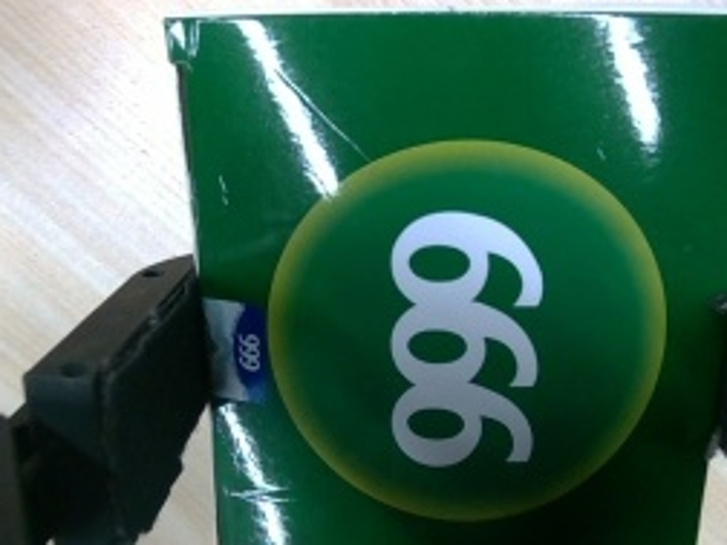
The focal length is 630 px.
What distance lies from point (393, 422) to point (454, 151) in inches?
1.30

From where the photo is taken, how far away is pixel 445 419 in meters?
0.076

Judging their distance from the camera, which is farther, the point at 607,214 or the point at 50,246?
the point at 50,246

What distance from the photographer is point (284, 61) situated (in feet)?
0.222

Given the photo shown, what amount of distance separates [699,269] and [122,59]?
141 mm

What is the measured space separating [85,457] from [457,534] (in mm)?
45

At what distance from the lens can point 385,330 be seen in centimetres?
7.4

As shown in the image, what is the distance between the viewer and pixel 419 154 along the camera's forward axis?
0.068m

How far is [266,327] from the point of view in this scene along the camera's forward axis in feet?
0.248

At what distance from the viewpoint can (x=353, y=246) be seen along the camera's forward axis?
0.235 ft

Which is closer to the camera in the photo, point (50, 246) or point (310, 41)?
point (310, 41)

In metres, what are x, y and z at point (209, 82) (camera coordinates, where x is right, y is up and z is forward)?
(-0.017, 0.021, 0.069)

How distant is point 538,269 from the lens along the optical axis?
7.0 centimetres

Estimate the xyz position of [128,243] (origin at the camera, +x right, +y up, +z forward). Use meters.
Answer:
(-0.063, 0.008, 0.171)

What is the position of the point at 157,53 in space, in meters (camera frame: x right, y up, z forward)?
(-0.051, 0.054, 0.155)

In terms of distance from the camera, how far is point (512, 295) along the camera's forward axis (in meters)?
0.071

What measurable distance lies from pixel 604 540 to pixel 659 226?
1.61 inches

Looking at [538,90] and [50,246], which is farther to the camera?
[50,246]

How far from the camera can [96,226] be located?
0.170 metres

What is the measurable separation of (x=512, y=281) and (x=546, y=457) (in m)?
0.023

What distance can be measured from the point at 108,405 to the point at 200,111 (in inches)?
1.28
